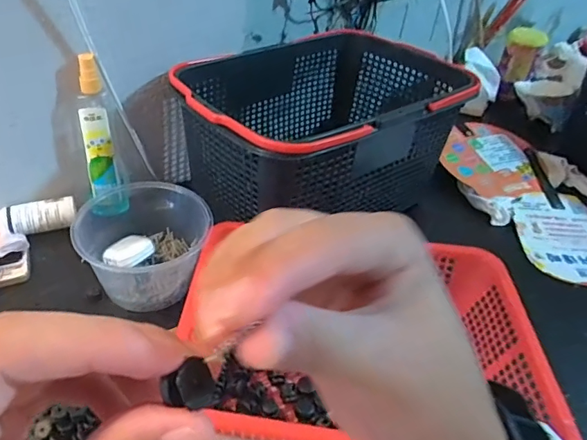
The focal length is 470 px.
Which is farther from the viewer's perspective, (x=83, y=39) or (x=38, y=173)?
(x=38, y=173)

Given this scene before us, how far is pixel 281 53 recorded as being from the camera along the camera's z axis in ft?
2.215

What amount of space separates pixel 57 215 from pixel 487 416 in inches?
20.93

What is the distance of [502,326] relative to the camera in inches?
18.54

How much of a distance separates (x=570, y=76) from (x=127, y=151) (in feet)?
2.845

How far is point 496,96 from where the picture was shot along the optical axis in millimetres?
1060

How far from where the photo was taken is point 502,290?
1.601ft

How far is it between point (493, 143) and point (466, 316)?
1.263ft

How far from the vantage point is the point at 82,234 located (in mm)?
465

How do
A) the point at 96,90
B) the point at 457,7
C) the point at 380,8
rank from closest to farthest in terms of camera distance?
the point at 96,90 → the point at 380,8 → the point at 457,7

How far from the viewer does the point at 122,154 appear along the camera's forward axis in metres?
0.607

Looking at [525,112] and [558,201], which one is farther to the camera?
[525,112]

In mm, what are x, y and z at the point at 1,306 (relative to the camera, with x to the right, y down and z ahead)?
(-318, 94, 478)

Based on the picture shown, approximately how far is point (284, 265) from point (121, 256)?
42.7 cm

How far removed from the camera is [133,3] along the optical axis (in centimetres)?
53.2

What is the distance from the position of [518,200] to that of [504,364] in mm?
357

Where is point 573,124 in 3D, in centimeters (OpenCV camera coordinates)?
(48.3, -17.4, 90.1)

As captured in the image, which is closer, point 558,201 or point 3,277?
point 3,277

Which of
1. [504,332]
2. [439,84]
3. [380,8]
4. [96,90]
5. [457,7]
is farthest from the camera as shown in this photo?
[457,7]

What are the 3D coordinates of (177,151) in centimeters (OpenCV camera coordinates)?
(-17.2, -10.1, 66.7)

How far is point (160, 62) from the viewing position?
575 mm

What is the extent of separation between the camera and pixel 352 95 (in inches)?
30.48

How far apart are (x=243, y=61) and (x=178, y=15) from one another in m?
0.117
